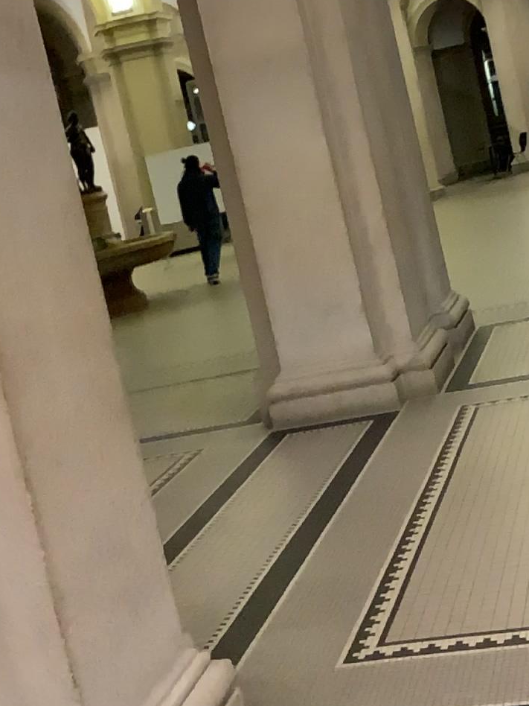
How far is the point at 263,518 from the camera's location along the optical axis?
484 cm

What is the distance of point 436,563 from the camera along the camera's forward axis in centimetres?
393

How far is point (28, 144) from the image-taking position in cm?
272

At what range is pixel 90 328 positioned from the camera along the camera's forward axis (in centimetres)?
284

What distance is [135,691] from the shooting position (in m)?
2.65

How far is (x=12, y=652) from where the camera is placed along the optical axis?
255cm

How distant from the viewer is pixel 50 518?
257 cm

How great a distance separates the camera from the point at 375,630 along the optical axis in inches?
139

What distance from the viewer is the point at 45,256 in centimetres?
268
